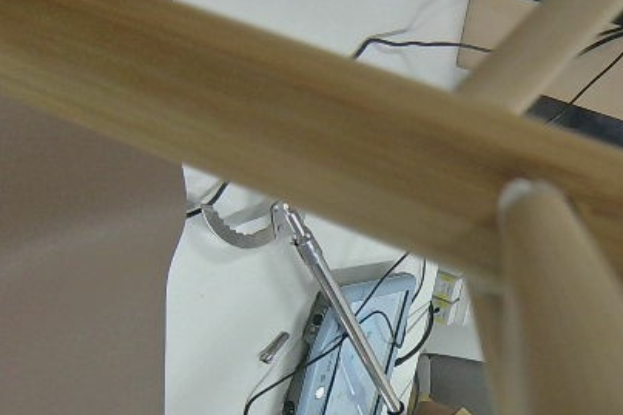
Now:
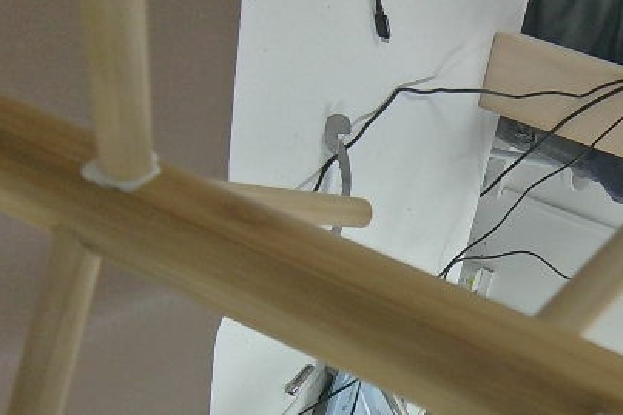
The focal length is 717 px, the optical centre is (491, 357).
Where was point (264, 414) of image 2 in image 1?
[237, 383]
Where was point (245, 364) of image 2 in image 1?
[214, 329]
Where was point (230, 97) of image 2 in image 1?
hidden
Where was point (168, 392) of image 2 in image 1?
[115, 336]
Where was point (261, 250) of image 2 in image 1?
[105, 19]
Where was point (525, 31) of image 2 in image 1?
out of view
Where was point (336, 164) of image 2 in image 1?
hidden
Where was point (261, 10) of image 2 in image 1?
out of view
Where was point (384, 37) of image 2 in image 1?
out of view
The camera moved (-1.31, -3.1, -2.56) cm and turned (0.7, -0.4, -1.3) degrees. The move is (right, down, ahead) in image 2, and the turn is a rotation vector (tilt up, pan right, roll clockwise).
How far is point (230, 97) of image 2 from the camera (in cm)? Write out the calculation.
In image 1: hidden, so can't triangulate
Depth ≈ 35.9 cm
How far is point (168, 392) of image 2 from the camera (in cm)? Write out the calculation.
In image 1: (115, 336)
Lens distortion: small
With the camera's turn undone = (115, 336) rotated by (-0.7, 0.4, 1.3) degrees = (122, 336)
Disparity in y = 336 - 392 = -56 px
Pixels from centre = 336 - 357 = -21 px
Depth = (focal length × move down - pixels from centre × move ahead) / disparity = (717 × (-3.1) - (-21) × (-2.56)) / (-56) = (-2222.7 - 53.76) / (-56) = -2276.46 / (-56) = 40.7 cm
